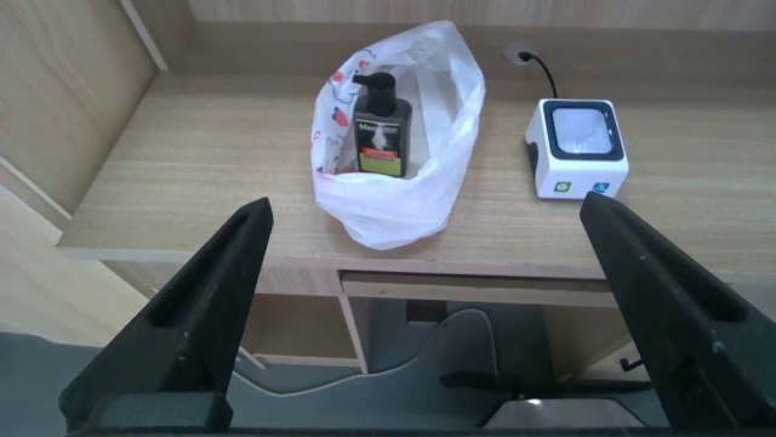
Give me the width of the bag, please. Use meters. Digits only. 0.185
what is distance of the bag to the camera
Use meters. Digits only. 0.403
